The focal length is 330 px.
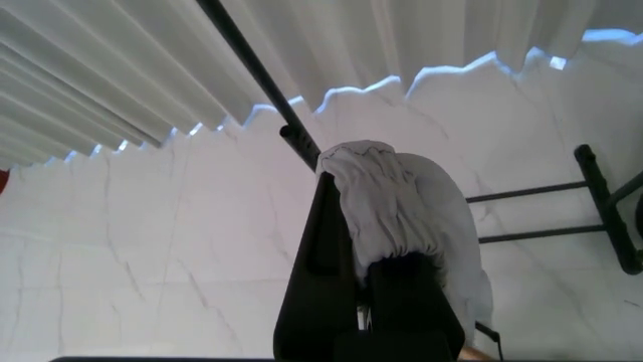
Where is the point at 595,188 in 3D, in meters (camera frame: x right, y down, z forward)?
(0.851, 0.021, 1.002)

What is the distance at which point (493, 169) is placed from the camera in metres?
1.150

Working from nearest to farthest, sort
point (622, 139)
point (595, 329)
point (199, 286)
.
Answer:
point (595, 329)
point (622, 139)
point (199, 286)

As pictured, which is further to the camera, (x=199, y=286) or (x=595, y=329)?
(x=199, y=286)

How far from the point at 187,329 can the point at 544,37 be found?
5.724 ft

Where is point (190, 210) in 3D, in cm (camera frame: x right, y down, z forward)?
(-61.7, 13.6, 153.0)

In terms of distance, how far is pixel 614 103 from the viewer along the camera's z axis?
1103 millimetres

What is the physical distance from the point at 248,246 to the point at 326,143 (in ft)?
1.796

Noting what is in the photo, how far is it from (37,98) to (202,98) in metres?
0.734

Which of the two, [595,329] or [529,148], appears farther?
[529,148]

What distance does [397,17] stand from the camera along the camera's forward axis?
3.588ft

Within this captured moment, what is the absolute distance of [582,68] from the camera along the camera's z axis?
3.886ft

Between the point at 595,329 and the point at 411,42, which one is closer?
the point at 595,329

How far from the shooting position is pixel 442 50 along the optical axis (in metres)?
1.271

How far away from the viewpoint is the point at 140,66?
1.281m

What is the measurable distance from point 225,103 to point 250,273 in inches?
30.44

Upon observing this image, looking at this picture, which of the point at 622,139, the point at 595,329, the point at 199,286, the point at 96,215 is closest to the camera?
the point at 595,329

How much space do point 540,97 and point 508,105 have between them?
0.352ft

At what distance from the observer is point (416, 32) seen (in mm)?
1181

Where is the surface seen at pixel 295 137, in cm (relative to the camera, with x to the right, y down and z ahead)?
(-4.5, -7.9, 58.0)

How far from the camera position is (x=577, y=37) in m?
1.118

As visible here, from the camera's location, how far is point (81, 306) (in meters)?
1.493

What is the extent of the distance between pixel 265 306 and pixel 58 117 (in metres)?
1.385
